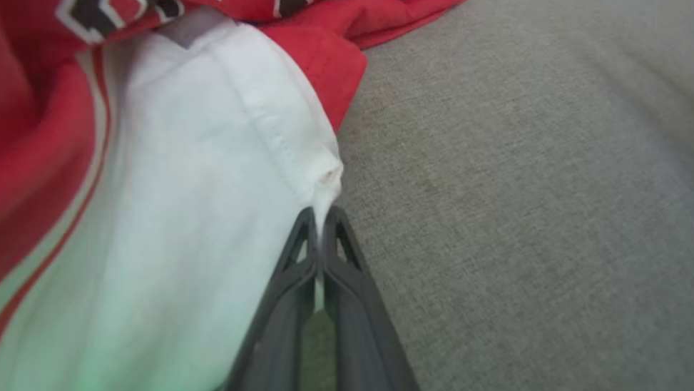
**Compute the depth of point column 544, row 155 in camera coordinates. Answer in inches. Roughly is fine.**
Estimated at 6 inches.

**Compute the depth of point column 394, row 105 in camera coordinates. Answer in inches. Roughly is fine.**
Estimated at 6 inches.

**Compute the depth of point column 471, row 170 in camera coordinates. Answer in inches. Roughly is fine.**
Estimated at 6 inches.

